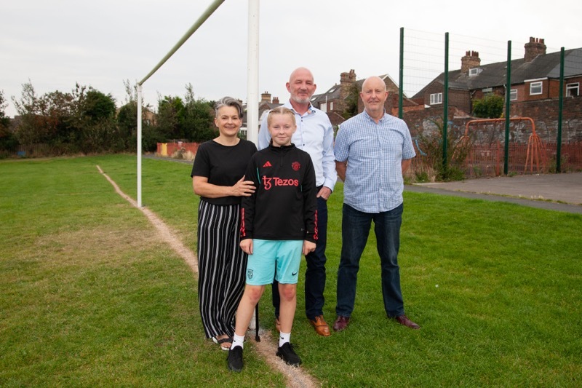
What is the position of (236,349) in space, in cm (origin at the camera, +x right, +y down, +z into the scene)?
(-39, 111, 337)

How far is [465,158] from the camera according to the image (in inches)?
601

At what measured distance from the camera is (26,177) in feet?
75.1

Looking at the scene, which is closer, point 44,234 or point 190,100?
point 44,234

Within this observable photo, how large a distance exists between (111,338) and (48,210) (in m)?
8.90

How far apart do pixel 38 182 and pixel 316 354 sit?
19.5 m

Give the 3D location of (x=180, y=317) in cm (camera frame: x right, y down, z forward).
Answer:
(-101, 112, 430)

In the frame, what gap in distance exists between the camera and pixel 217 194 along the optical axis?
3.48 metres

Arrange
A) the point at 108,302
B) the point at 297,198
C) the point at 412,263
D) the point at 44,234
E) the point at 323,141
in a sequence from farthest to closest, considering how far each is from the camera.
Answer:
the point at 44,234 → the point at 412,263 → the point at 108,302 → the point at 323,141 → the point at 297,198

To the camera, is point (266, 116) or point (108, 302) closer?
point (266, 116)

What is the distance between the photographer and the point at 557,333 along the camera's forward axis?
3730 mm

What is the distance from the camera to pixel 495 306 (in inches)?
172

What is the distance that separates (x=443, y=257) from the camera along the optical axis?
6.15 meters

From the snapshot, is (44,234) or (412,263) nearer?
(412,263)

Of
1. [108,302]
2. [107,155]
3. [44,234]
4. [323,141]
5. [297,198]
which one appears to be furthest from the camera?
[107,155]

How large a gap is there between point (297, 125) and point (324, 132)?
244 mm

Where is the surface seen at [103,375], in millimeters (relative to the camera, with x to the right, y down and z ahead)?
(-1247, 1211, 3150)

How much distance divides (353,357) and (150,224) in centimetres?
662

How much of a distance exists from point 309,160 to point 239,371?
1537 mm

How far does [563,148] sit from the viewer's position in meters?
19.7

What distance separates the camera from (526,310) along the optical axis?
13.9ft

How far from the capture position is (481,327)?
12.7 feet

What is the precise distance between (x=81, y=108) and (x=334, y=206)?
132 ft
